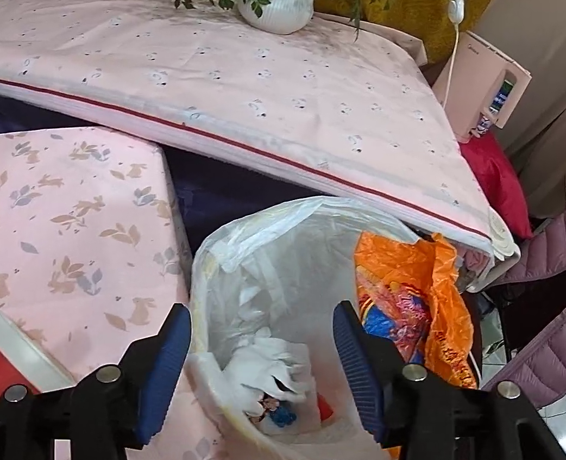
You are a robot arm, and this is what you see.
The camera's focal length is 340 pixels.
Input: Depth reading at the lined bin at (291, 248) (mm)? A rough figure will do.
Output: 348 mm
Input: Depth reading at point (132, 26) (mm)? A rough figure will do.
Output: 456 mm
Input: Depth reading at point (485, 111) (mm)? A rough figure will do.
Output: 628 mm
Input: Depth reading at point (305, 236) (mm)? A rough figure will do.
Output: 345 mm
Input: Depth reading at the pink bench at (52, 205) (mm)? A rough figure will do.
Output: 250 mm
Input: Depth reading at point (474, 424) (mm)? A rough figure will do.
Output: 65 mm
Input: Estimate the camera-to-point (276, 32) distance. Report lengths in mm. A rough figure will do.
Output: 595 mm
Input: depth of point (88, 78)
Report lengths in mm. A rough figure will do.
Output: 312 mm
